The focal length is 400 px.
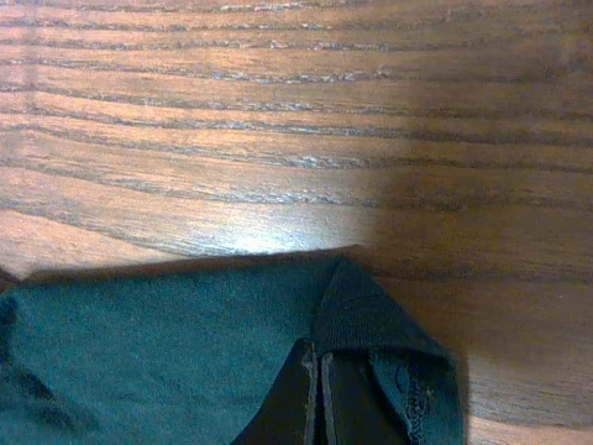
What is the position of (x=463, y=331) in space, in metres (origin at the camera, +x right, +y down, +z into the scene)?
(0.043, 0.028, 0.100)

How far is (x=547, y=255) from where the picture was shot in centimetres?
9.1

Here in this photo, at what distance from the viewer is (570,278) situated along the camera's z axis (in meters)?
0.091

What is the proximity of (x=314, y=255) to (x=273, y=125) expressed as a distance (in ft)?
0.118

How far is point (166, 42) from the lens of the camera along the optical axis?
0.361 ft

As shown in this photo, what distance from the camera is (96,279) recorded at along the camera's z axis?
0.423 ft

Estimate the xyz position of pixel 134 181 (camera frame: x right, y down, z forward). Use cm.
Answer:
(-4.7, -1.2, 12.0)

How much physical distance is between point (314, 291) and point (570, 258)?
6.2 cm

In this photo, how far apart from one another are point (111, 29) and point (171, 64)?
21 millimetres

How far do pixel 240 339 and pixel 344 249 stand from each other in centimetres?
4.0

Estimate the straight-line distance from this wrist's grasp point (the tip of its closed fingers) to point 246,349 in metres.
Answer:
0.028

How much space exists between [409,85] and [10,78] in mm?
119

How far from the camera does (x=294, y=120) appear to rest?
10.3 centimetres

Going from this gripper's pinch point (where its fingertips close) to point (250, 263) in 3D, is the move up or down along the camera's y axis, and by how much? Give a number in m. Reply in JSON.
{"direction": "up", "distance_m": 0.023}

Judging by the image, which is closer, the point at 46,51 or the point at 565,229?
the point at 565,229

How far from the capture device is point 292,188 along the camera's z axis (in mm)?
106

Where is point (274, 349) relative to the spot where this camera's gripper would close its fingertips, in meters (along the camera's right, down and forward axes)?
(-0.011, 0.001, 0.018)

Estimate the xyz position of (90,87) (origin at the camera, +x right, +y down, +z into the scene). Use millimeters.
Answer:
(-59, -39, 119)

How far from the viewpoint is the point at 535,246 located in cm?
9.2

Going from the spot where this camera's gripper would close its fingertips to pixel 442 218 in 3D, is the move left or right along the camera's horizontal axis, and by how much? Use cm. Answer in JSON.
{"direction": "right", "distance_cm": 3.1}

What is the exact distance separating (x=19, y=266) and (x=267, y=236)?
0.089 metres

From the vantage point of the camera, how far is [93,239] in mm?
127

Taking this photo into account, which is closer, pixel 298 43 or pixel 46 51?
pixel 298 43

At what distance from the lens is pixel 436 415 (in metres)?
0.102
